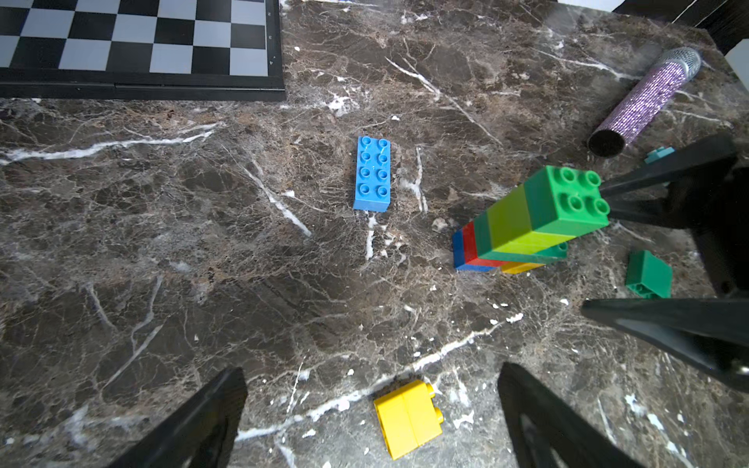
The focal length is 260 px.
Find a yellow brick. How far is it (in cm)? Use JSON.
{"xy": [409, 418], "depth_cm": 18.2}
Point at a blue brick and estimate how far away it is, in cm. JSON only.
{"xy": [373, 153], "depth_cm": 24.7}
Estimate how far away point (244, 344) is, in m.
0.193
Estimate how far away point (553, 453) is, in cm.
7.7
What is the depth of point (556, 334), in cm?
23.9
